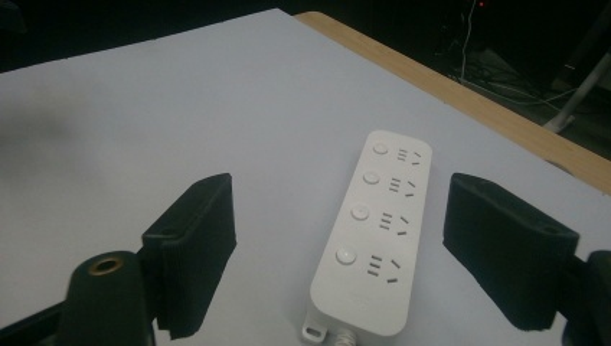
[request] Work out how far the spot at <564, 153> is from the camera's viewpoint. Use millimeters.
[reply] The spot at <564, 153> lies at roughly 393 millimeters from the camera.
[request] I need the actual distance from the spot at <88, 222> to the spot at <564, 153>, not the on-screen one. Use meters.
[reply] A string stretched from the spot at <88, 222> to the spot at <564, 153> would measure 0.539 meters.
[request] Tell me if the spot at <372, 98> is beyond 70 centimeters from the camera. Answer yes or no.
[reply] no
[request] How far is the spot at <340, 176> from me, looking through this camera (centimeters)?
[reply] The spot at <340, 176> appears at a camera distance of 33.3 centimeters.
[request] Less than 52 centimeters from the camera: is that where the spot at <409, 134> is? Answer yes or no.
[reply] yes
